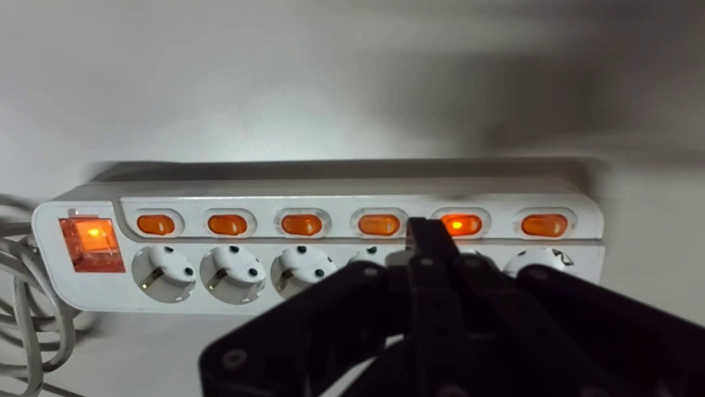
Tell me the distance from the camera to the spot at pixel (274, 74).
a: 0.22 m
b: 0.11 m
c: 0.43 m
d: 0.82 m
a
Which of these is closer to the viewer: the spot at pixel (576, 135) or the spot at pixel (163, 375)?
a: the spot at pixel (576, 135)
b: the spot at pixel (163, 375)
a
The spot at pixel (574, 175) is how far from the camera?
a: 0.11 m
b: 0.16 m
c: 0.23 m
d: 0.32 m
c
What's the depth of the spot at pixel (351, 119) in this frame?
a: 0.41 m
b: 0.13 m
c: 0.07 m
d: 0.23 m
d
